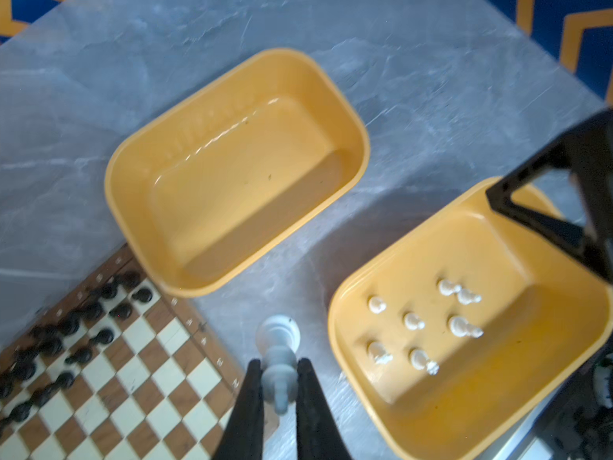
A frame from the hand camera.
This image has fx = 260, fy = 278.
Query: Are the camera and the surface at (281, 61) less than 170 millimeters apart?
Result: No.
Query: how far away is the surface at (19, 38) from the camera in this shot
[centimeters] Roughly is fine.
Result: 31 centimeters.
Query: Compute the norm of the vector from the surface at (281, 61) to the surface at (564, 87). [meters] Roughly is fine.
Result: 0.37 meters.
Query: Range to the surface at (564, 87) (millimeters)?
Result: 374 millimeters.
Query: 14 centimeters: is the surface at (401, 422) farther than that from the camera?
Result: Yes.
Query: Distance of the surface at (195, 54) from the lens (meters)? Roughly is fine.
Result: 0.33 meters.
